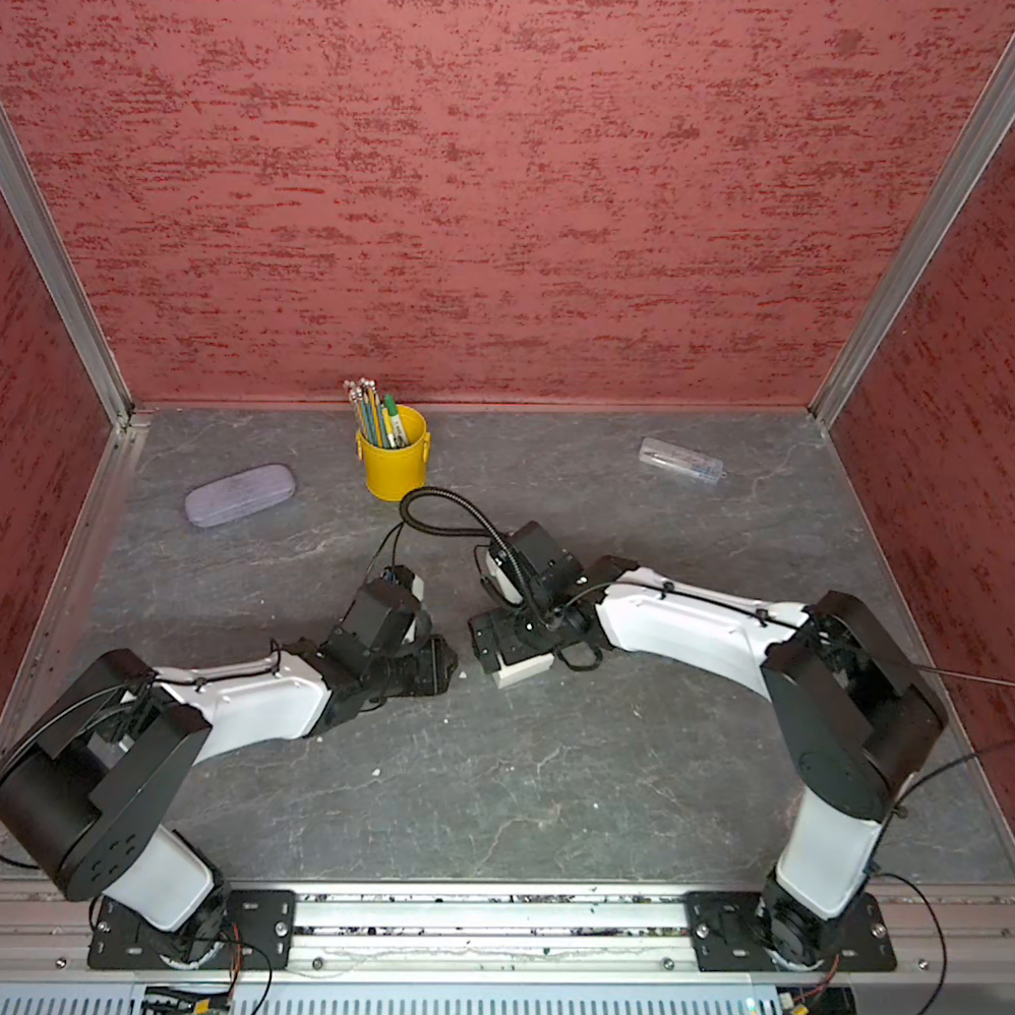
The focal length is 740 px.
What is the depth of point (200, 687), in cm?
52.2
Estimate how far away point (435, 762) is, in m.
0.871
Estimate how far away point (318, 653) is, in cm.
70.4
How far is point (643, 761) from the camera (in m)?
0.874
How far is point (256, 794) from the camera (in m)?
0.846
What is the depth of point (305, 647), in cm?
69.7
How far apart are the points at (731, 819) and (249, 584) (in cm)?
66.5
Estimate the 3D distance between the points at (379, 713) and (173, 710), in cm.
44.2
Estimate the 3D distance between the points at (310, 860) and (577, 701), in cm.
36.1
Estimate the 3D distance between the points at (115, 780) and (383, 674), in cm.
34.2
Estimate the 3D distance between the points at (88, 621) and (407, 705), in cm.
44.5
